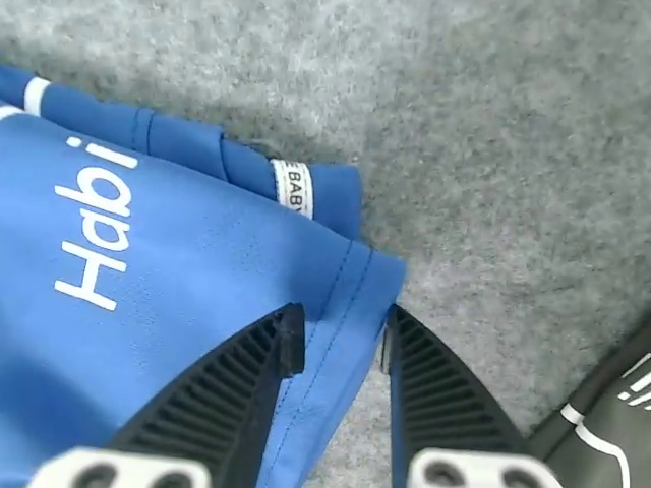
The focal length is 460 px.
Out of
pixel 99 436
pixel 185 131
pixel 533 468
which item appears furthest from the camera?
pixel 99 436

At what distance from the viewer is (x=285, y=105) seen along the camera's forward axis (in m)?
0.137

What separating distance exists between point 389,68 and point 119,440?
113 millimetres

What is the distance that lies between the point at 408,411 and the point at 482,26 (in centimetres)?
10.5

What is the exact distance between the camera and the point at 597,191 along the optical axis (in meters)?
0.145

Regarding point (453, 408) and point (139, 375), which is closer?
point (453, 408)

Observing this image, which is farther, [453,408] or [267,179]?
[267,179]

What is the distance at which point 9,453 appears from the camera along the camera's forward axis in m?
0.151

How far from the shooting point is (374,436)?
7.23 inches

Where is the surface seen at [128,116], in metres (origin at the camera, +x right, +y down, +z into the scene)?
(-0.059, -0.036, 0.131)

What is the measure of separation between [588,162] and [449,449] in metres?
0.104

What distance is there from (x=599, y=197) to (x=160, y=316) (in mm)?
142

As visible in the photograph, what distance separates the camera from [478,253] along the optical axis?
15.4 centimetres

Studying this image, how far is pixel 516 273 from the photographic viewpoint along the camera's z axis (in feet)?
0.512

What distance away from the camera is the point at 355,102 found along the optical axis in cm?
13.7

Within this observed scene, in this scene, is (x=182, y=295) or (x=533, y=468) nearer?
(x=533, y=468)

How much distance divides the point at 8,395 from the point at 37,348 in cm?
2.0

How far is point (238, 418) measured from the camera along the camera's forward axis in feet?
0.292

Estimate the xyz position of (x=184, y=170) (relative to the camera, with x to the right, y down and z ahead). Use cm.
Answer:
(-4.1, -2.0, 12.4)

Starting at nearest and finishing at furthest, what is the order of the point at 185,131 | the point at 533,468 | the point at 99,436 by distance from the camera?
1. the point at 533,468
2. the point at 185,131
3. the point at 99,436

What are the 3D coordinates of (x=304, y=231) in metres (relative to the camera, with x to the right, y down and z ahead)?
(-0.009, -0.004, 0.127)

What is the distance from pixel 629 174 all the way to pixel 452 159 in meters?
0.055

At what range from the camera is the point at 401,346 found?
0.113 meters
